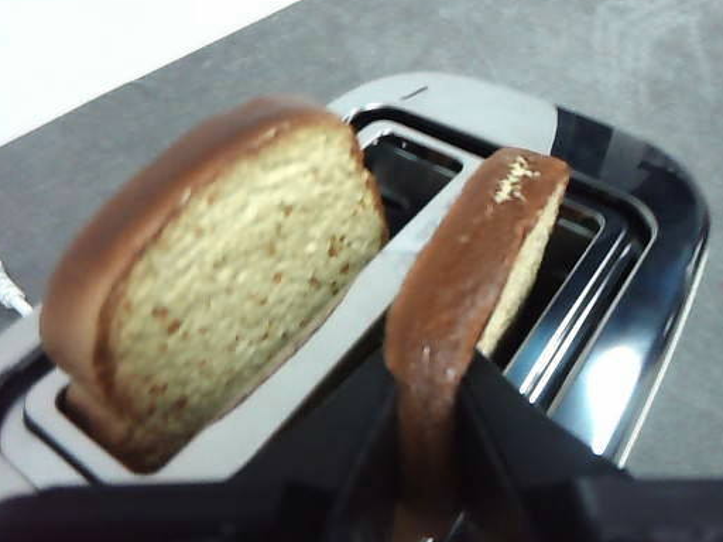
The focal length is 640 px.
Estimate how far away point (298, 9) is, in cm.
72.3
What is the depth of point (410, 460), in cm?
10.8
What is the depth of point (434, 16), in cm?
71.4
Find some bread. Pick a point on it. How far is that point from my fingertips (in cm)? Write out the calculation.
Where the fingertips would meet: pixel (426, 357), depth ~ 13.3 cm
Bread: pixel (220, 256), depth ~ 16.7 cm
Ahead = object depth - fingertip depth = 16.7 - 13.3 = 3.4 cm
Right of the fingertips ~ -5.3 cm
Down from the fingertips ~ -2.0 cm
Straight-line distance = sqrt(ahead**2 + right**2 + down**2) = sqrt(3.4**2 + (-5.3)**2 + (-2.0)**2) = 6.6 cm
